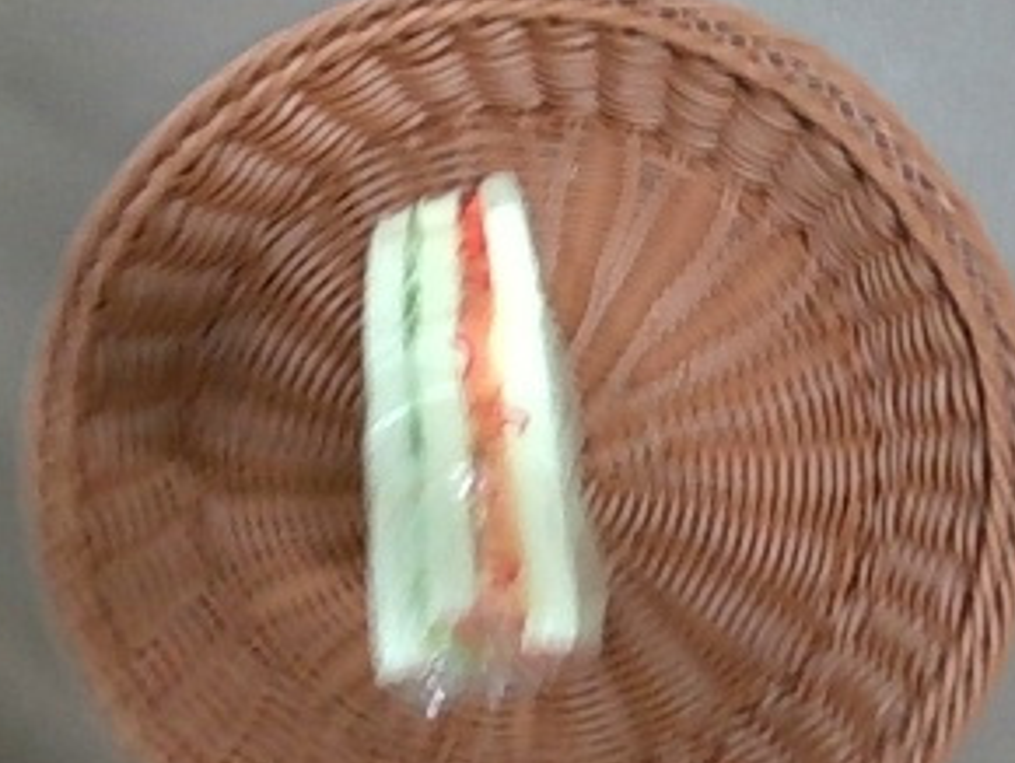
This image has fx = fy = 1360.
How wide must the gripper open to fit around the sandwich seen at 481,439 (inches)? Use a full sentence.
The physical width of the sandwich seen at 481,439 comes out to 2 inches.

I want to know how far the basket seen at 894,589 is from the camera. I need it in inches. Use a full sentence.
The depth of the basket seen at 894,589 is 16 inches.

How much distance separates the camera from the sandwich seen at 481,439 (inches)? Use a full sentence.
Seen from the camera, the sandwich seen at 481,439 lies at a depth of 14 inches.

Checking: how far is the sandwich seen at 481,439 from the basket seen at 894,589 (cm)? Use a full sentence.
Between the sandwich seen at 481,439 and the basket seen at 894,589, the distance is 15 centimeters.

